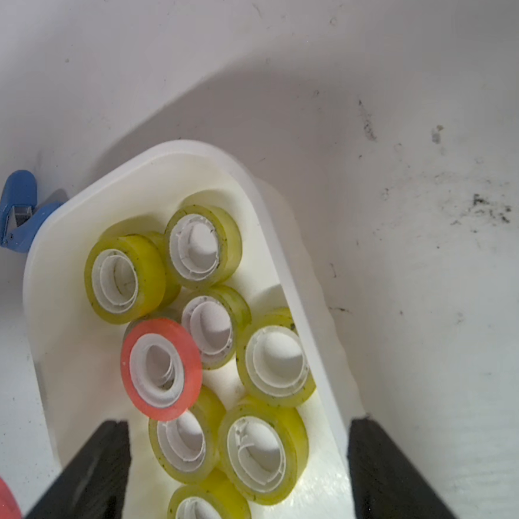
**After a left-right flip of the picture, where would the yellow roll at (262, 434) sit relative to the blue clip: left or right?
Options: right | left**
left

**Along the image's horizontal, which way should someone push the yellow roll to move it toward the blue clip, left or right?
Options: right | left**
left

